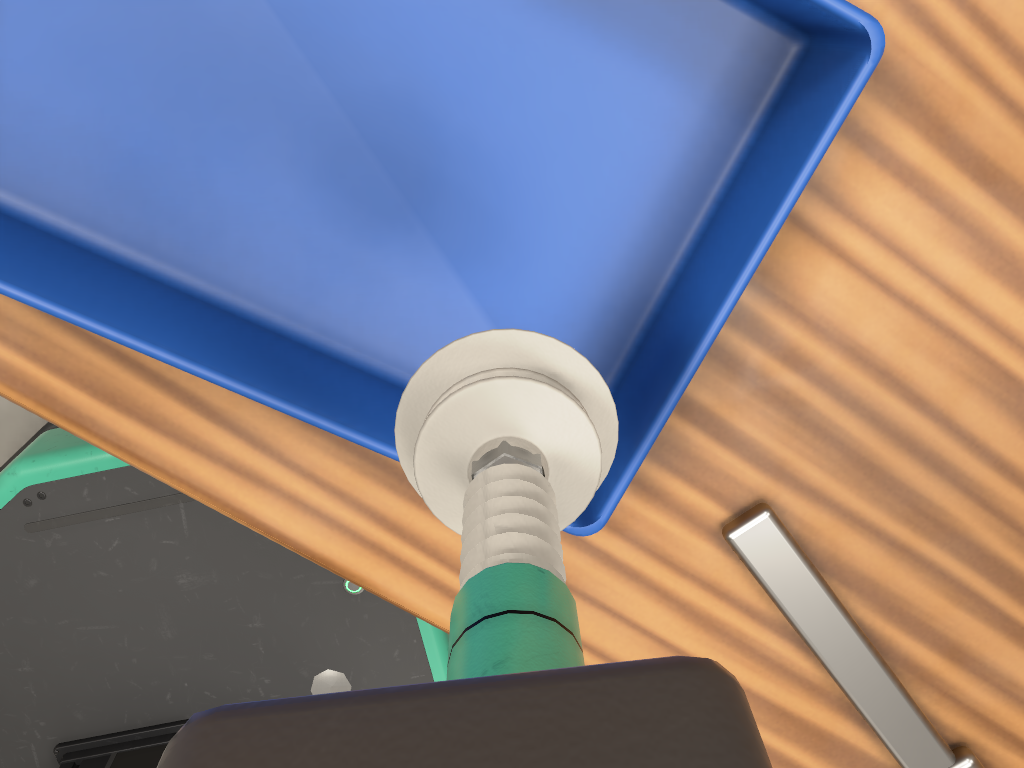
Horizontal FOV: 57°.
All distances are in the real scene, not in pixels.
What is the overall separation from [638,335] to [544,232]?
1.81 inches

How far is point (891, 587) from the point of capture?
355 millimetres

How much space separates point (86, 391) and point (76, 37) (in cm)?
11.3

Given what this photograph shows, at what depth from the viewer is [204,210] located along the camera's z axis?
291mm

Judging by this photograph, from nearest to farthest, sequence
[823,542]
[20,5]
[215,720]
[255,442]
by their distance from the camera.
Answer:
1. [215,720]
2. [20,5]
3. [255,442]
4. [823,542]

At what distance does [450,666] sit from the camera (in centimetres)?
11.9

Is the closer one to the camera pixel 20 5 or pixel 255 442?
pixel 20 5

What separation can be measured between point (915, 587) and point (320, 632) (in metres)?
0.690

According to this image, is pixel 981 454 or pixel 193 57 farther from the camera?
pixel 981 454

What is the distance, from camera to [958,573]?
0.354m

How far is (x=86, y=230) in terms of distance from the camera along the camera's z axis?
0.292 meters

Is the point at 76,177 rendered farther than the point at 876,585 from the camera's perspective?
No

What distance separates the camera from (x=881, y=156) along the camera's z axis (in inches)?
11.72

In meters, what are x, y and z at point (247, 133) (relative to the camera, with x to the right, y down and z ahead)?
(-0.079, -0.075, 0.283)

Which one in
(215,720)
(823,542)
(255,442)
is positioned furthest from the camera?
(823,542)

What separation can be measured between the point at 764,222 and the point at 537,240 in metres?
0.075

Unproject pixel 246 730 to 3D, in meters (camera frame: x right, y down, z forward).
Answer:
(-0.014, 0.018, 0.049)

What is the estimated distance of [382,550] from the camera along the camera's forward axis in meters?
0.342

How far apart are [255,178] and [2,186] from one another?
0.250 feet

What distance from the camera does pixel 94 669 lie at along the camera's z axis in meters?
0.939

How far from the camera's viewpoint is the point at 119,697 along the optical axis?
95.1cm

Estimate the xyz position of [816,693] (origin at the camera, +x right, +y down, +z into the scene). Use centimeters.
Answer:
(11.9, 12.1, 37.1)

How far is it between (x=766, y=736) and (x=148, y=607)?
707 mm
